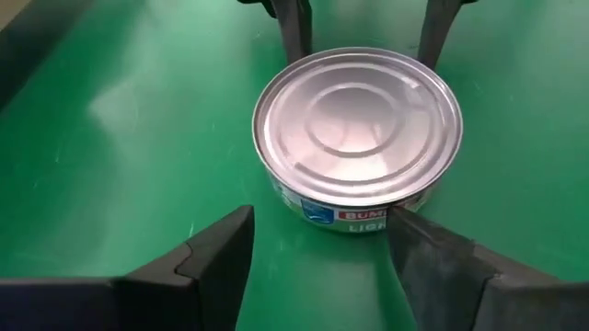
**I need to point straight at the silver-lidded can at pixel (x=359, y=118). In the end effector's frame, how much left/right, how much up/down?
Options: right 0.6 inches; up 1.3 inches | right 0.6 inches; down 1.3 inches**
right 0.6 inches; up 1.3 inches

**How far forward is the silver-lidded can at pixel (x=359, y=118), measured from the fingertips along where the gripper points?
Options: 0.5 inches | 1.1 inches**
1.1 inches

